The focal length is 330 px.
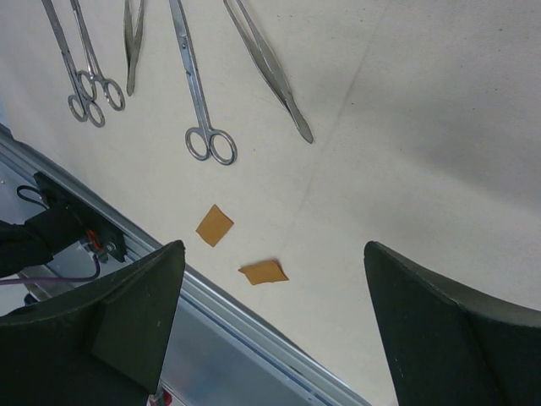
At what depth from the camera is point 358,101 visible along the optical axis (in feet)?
0.590

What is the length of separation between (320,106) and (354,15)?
5.0 centimetres

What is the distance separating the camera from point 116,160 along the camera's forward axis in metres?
0.364

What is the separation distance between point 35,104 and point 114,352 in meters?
0.443

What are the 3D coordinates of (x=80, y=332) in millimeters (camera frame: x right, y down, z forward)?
(-42, 27, 71)

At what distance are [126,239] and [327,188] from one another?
1.152 ft

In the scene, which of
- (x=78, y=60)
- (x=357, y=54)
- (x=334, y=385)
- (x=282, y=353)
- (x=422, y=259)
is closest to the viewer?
(x=357, y=54)

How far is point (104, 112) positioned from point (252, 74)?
19.9 cm

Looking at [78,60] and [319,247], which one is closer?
[319,247]

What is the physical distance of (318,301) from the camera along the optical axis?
0.292 m

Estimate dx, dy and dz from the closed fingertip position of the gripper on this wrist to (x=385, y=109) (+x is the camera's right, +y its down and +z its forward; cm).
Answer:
(5.8, -7.0, 2.5)

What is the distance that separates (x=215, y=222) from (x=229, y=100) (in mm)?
127

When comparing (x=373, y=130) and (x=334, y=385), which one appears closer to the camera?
(x=373, y=130)

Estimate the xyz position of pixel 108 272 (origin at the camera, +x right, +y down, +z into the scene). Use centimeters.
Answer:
(-30.3, 11.6, 59.3)

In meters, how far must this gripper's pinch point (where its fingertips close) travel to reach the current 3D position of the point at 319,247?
0.113

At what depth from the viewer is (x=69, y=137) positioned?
0.400 metres

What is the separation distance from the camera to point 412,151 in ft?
0.582

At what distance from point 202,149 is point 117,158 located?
14.2 centimetres

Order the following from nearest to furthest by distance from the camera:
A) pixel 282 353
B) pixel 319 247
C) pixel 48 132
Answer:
pixel 319 247
pixel 282 353
pixel 48 132

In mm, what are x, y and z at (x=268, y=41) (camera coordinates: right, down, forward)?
(-5, -96, 191)

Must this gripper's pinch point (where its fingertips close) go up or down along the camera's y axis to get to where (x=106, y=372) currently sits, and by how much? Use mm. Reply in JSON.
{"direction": "down", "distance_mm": 23}

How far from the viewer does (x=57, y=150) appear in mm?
441

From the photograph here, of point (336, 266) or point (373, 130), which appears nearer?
point (373, 130)

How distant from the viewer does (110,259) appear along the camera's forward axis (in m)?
0.546

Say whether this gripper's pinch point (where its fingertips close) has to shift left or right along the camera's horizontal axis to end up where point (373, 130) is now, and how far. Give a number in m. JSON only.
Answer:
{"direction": "right", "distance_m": 0.055}

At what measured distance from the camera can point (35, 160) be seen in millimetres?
502

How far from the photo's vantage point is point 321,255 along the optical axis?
0.850 ft
